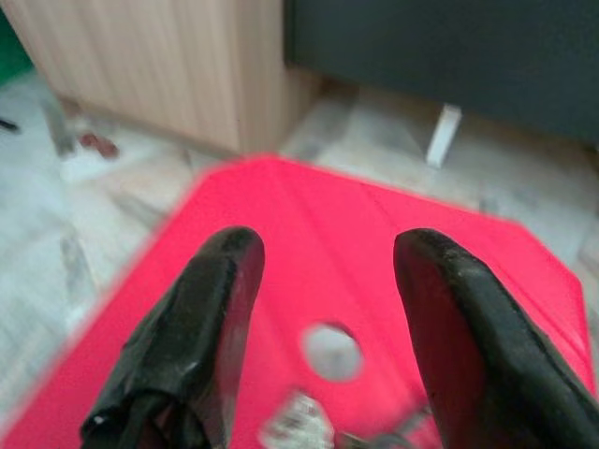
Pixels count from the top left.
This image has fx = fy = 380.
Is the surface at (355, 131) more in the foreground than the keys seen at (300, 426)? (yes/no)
no

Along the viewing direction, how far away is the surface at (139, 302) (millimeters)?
approx. 220 mm

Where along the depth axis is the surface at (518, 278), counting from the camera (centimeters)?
approx. 23.4 cm

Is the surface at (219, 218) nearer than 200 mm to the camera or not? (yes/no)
no

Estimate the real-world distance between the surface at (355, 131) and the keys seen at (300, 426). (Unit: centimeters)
approx. 94.0 cm

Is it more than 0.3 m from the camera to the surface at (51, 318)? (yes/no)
yes

